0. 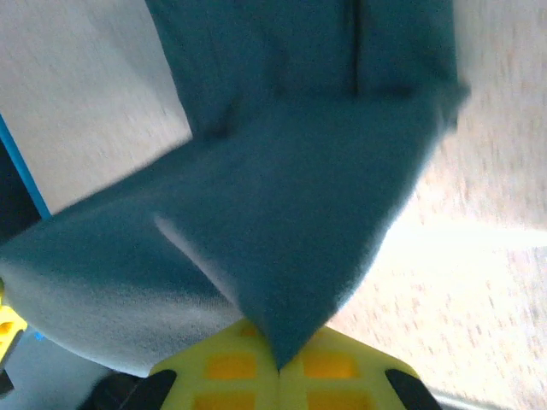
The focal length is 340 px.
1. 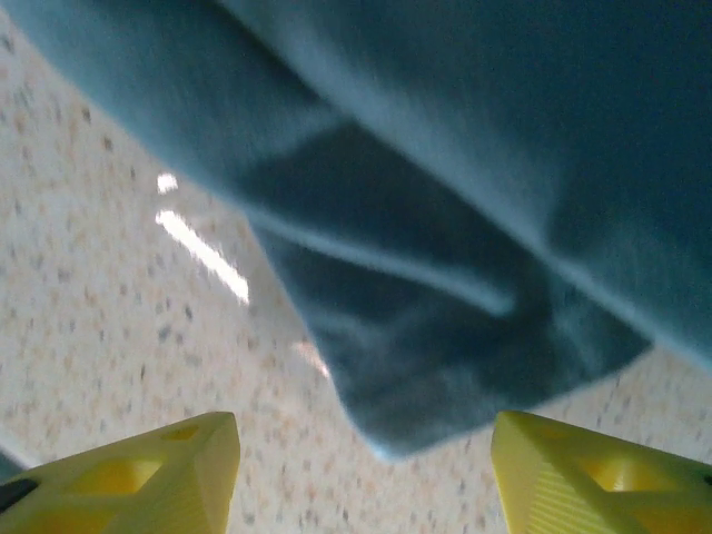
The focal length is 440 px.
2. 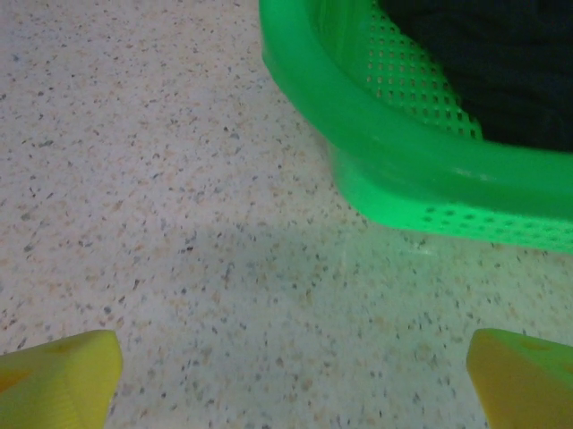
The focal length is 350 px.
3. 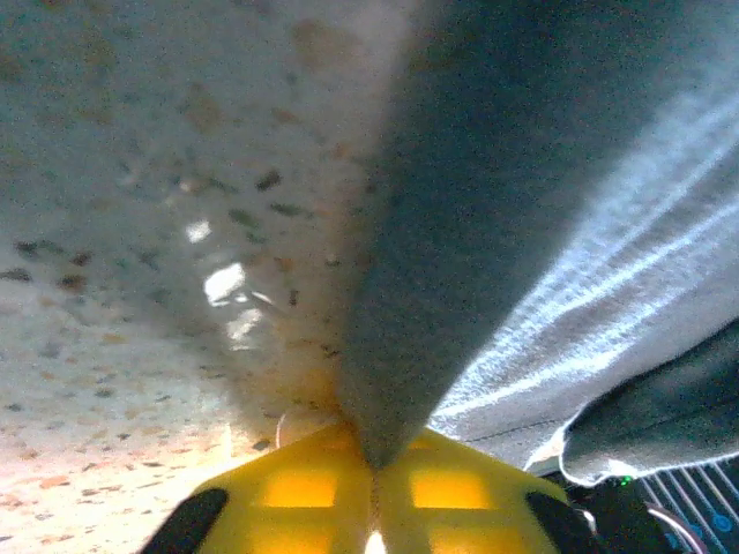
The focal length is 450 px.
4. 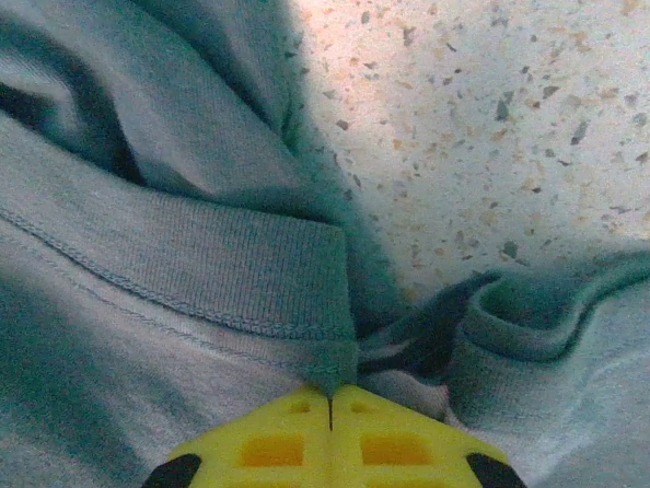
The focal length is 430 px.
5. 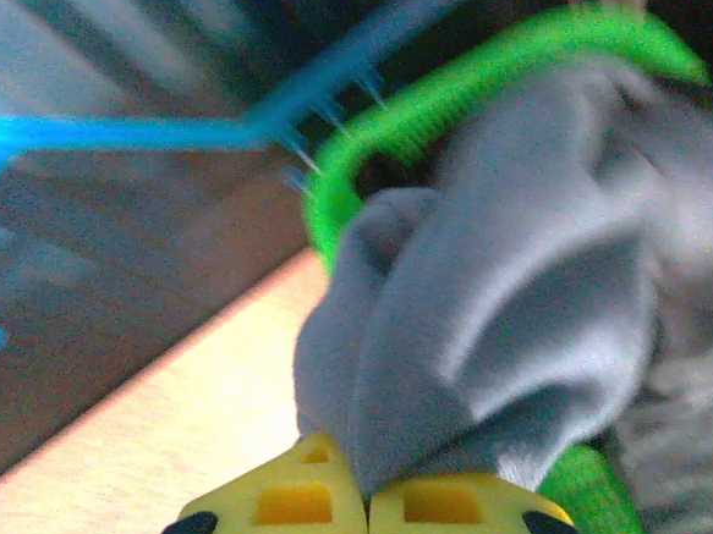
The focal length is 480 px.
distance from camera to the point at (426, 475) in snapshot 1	5 inches
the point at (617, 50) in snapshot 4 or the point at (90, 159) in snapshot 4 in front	the point at (617, 50) in snapshot 4
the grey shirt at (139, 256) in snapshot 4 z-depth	4 inches
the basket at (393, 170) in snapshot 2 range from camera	3 inches
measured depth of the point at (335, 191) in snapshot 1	4 inches
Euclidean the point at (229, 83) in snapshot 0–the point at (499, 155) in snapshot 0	8 inches
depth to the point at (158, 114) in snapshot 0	14 inches
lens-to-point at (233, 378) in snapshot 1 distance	5 inches
